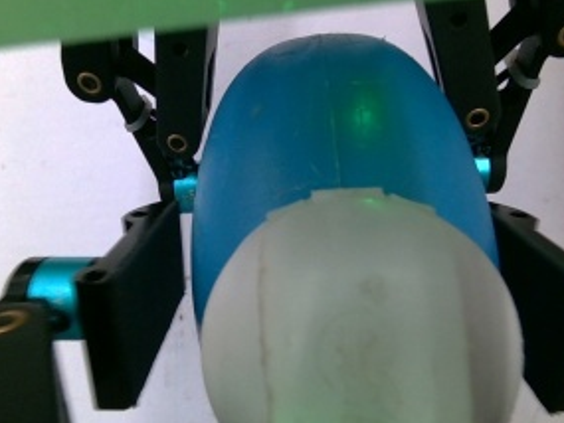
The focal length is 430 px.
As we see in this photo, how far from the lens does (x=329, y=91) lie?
8.0cm

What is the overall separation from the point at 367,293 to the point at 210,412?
32.7 centimetres

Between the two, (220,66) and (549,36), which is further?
(220,66)

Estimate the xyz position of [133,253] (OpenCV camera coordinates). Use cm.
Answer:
(-2.8, 0.8, 8.1)

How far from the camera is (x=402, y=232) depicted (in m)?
0.06

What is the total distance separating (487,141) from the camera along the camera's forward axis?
0.12 m

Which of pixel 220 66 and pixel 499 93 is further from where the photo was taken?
pixel 220 66

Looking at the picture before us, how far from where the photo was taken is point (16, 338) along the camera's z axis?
0.06 metres

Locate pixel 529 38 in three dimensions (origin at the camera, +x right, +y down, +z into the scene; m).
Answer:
(0.057, -0.040, 0.099)

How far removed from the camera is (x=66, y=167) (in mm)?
358

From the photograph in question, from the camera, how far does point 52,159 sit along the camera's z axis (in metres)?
0.36

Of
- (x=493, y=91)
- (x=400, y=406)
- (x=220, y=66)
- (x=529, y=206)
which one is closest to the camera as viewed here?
(x=400, y=406)

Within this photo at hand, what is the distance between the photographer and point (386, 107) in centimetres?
7.8

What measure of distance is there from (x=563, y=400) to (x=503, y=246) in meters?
0.03

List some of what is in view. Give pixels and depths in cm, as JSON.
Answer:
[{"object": "cap", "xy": [361, 329], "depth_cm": 5.5}]

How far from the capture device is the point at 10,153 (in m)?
0.36

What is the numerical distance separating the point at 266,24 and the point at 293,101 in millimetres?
291

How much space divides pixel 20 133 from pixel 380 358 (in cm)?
39.7
